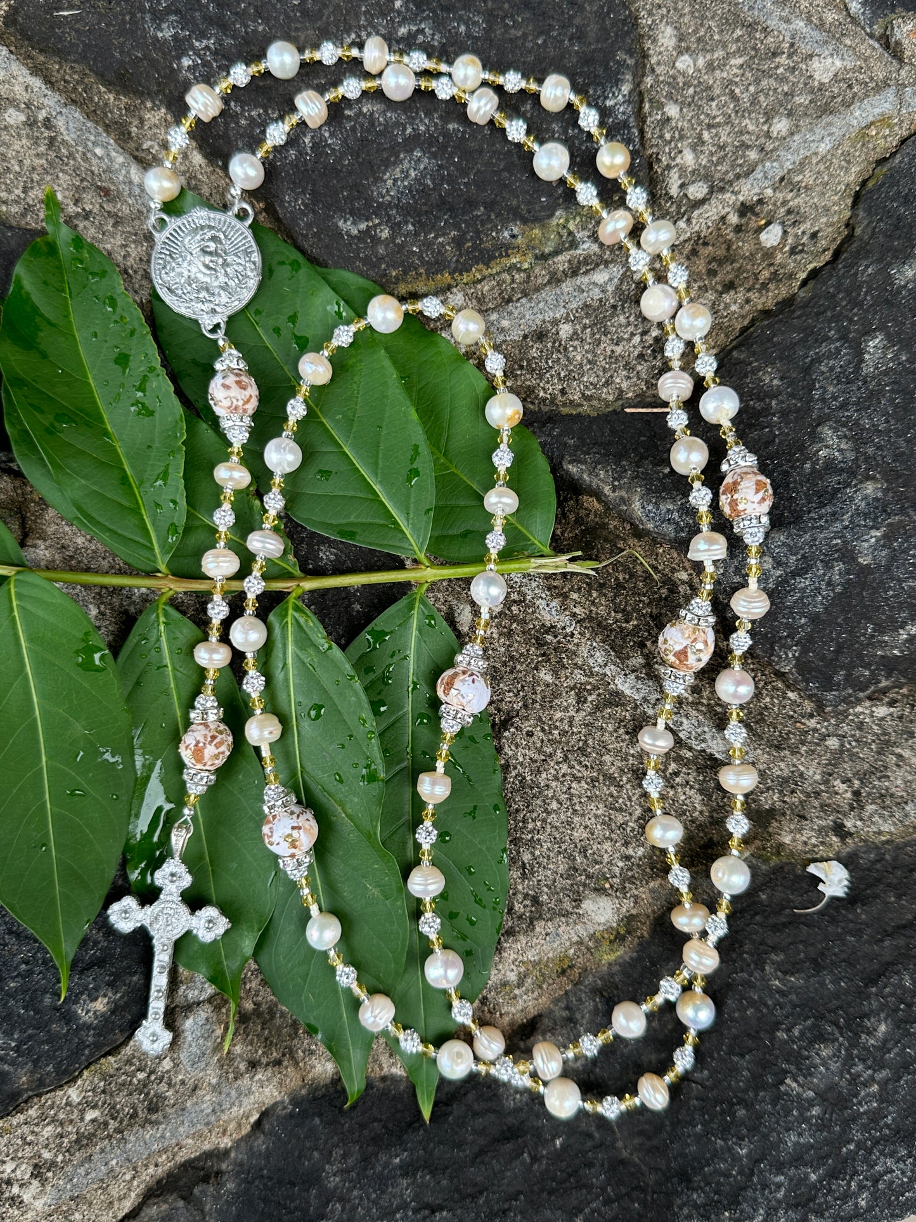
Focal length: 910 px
What's the range from the camera to the green leaf at pixel x=461, y=818?
A: 69 cm
B: 39 cm
C: 121 cm
D: 22 cm
D

What's the camera depth reading for the rosary at pixel x=292, y=829?
A: 21 cm
B: 13 cm
A

Which has the larger distance to the camera, the surface at x=62, y=448 or the surface at x=547, y=975?
A: the surface at x=62, y=448
B: the surface at x=547, y=975
B

Estimate how far the silver crucifix at pixel x=164, y=941 lies from the rosary at pixel x=292, y=829 in the physical scene.
A: 7 cm
B: 11 cm
C: 4 cm
C

How far back from the lens is the silver crucifix at pixel x=164, y=941?
A: 21 cm
B: 36 cm
C: 63 cm
D: 12 cm
A

I want to know how far the surface at x=591, y=909 is from the camera.
A: 17 cm
B: 34 cm
C: 24 cm
C

